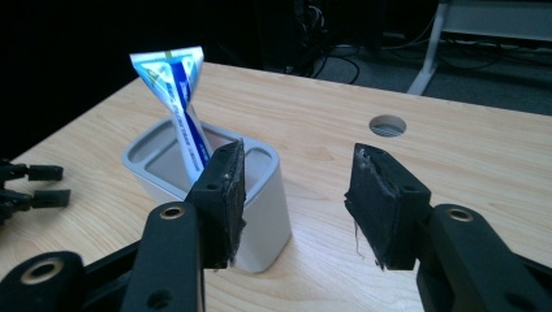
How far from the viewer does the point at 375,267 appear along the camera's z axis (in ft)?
0.871

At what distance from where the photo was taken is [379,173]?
0.085 m

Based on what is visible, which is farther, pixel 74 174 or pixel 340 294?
pixel 74 174

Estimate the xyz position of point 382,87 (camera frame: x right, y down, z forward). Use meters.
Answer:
(0.567, -0.362, 1.500)

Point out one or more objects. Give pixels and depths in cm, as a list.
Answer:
- blue-and-white toothpaste tube [179, 98]: 23.1 cm
- grey holder cup [261, 189]: 20.8 cm

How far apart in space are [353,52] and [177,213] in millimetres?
1933

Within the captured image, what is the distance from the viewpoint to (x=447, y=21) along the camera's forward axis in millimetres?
1321

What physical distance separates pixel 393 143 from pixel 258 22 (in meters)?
1.398

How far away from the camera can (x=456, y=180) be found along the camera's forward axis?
31.7cm

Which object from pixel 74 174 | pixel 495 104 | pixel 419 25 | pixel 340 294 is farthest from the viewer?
pixel 419 25

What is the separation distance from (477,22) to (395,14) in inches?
25.47

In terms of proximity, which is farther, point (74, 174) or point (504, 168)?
point (74, 174)

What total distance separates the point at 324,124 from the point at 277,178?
0.689ft

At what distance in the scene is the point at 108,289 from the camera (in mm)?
61

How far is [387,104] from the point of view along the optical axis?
0.425 m

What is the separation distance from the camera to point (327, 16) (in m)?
1.722

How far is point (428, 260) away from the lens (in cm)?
7.0

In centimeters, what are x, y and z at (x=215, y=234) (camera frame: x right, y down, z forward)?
(-1.6, 2.1, 7.5)
